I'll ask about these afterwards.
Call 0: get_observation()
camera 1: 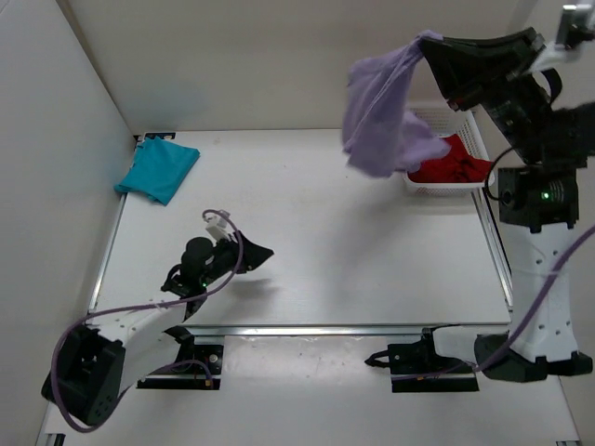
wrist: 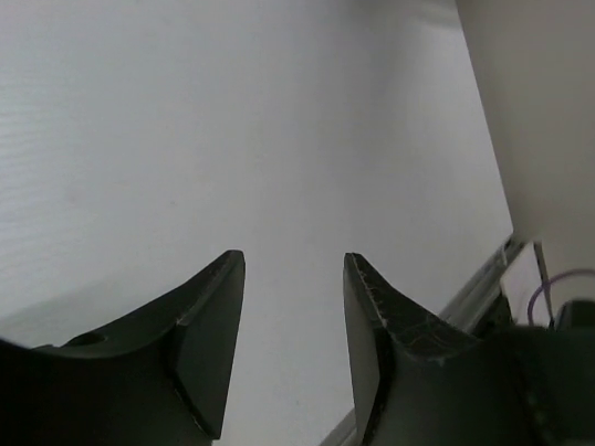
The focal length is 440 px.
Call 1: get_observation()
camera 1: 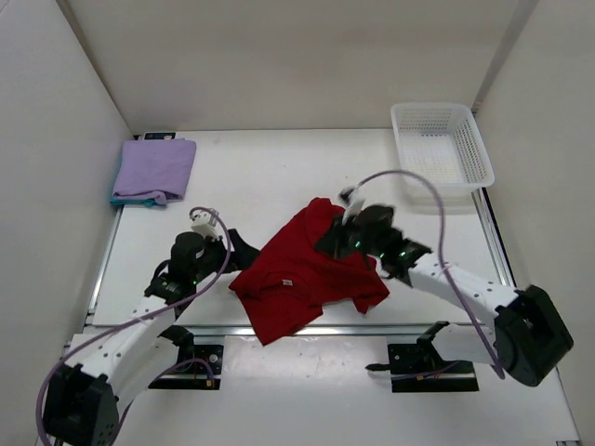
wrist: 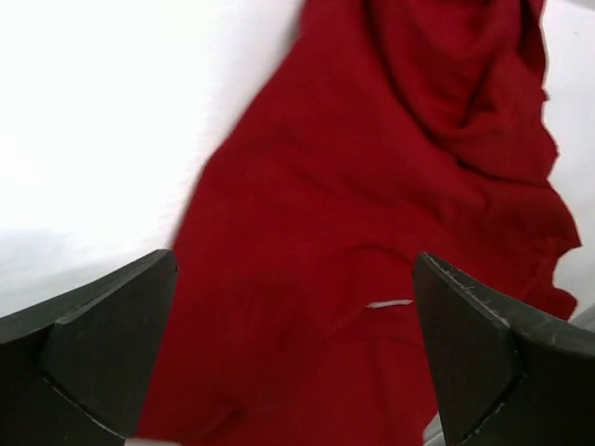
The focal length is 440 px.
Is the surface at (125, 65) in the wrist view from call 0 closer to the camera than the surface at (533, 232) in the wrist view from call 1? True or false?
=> true
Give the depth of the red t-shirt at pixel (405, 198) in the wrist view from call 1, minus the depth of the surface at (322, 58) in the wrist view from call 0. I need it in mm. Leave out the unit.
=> -67
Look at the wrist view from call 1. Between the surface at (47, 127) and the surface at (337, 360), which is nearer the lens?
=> surface at (47, 127)
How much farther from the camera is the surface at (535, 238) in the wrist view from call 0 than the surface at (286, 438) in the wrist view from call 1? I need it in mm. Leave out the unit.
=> 481
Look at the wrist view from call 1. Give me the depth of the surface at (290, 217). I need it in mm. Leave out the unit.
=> 255
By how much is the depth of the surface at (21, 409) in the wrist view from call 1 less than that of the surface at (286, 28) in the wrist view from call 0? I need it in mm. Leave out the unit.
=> 263
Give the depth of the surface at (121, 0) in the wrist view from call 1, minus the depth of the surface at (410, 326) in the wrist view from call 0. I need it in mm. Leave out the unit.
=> 139
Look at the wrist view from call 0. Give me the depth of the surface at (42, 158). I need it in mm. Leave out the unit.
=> 194
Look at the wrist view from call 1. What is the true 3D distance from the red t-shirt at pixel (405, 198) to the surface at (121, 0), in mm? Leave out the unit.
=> 208
